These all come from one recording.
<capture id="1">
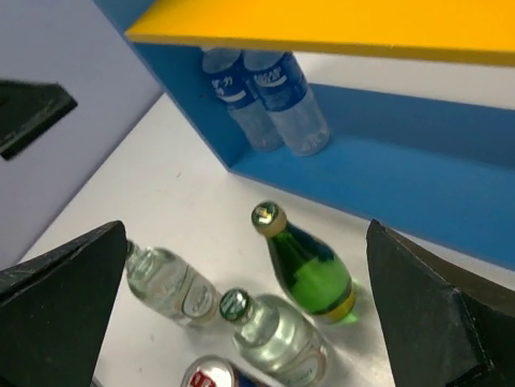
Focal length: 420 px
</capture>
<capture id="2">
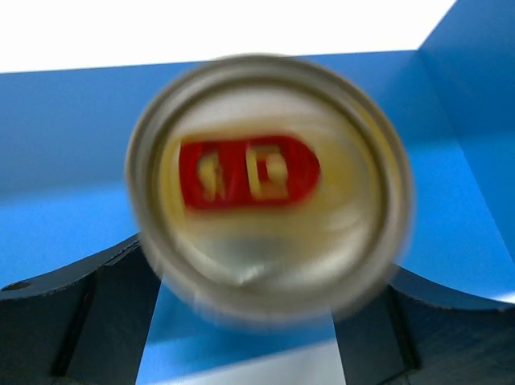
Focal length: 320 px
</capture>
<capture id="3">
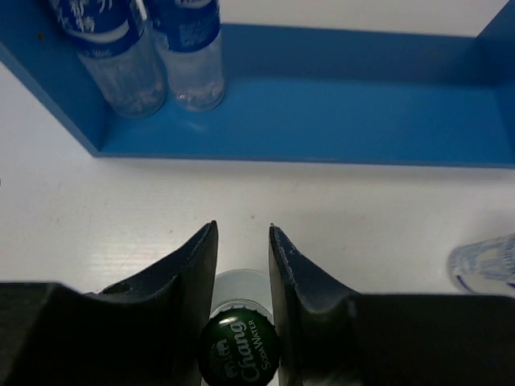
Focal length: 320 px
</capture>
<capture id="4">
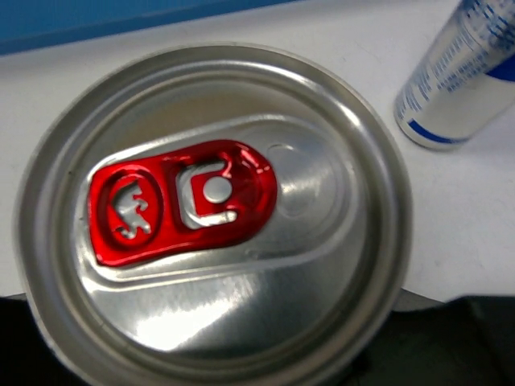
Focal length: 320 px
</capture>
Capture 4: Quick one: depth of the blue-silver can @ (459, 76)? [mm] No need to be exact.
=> 148 mm
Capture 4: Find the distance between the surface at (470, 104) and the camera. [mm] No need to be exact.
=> 155 mm
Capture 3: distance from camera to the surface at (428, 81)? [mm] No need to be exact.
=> 407 mm
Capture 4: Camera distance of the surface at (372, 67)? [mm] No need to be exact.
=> 221 mm
